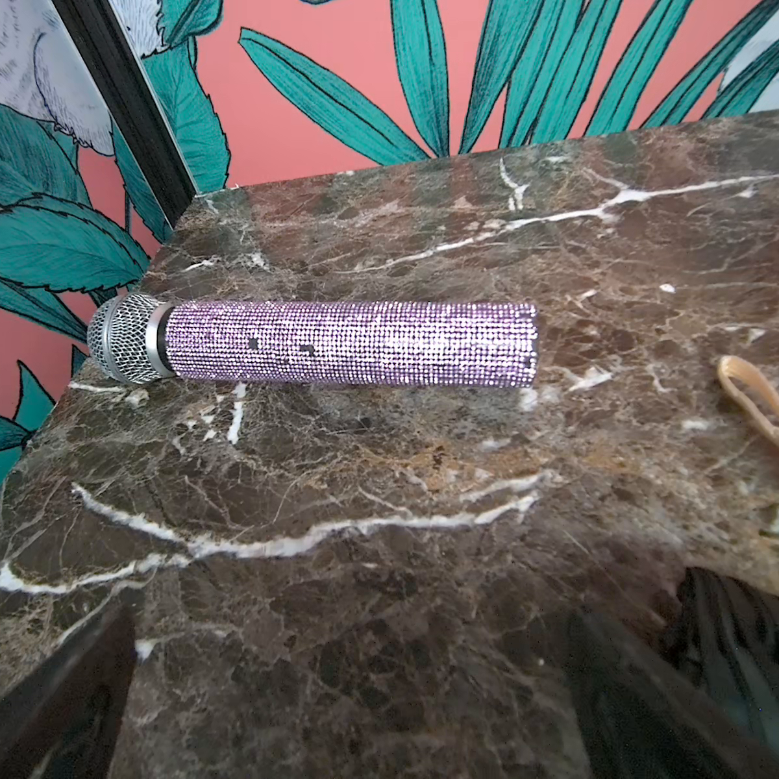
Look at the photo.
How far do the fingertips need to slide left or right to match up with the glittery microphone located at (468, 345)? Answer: It comes to 5.4 cm to the right.
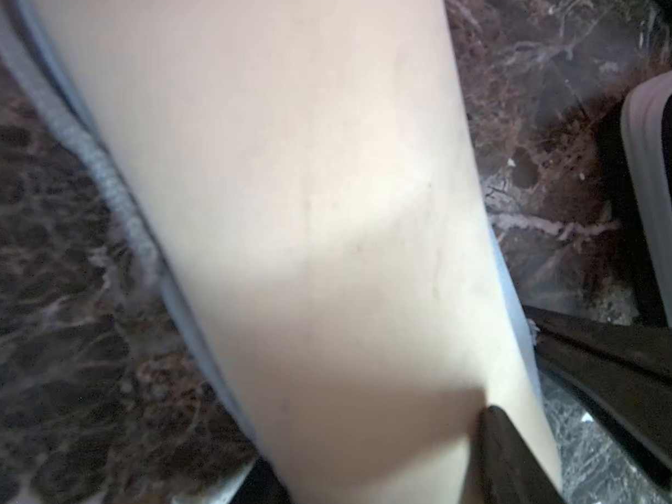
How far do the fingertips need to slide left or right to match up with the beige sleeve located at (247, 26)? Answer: It comes to 2.2 cm to the left.
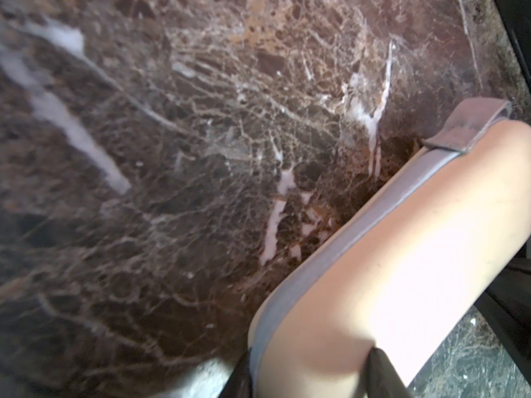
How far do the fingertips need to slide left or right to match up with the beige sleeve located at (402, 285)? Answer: It comes to 3.3 cm to the right.
